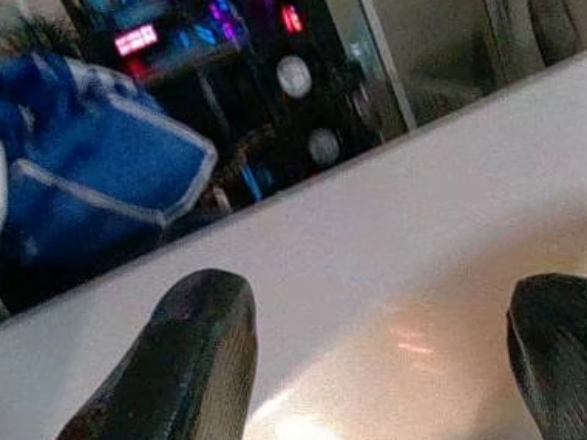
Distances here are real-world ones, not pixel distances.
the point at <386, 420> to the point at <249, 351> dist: 0.170m
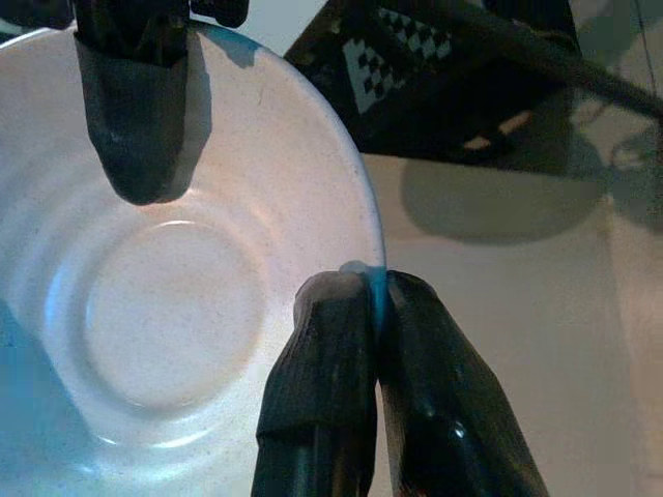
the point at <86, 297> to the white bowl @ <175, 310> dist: 0.033m
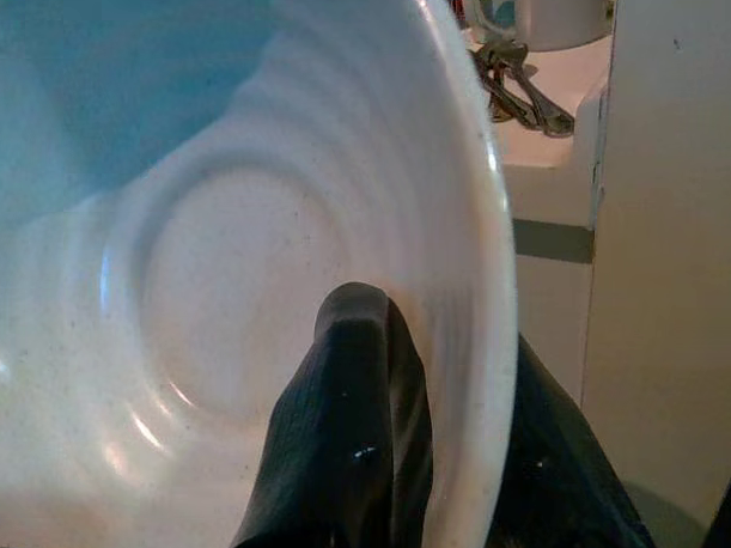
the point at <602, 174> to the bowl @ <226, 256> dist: 0.181m
